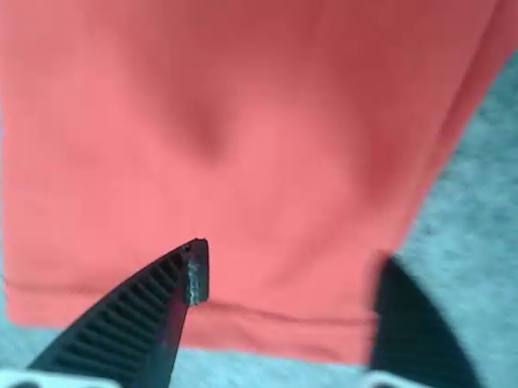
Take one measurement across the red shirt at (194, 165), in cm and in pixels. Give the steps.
Real size ~ 17.3 cm
Opposite edges: (2, 165), (441, 165)
Size in pixels = 441 - 2 = 439 px
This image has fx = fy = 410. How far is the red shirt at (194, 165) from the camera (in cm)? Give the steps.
Depth = focal length * real size / size in pixels = 410 * 17.3 / 439 = 16.2 cm
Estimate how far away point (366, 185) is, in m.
0.16
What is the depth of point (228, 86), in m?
0.15
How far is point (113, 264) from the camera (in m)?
0.18
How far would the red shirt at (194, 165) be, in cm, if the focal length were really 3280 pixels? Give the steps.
Depth = focal length * real size / size in pixels = 3280 * 17.3 / 439 = 129.3 cm
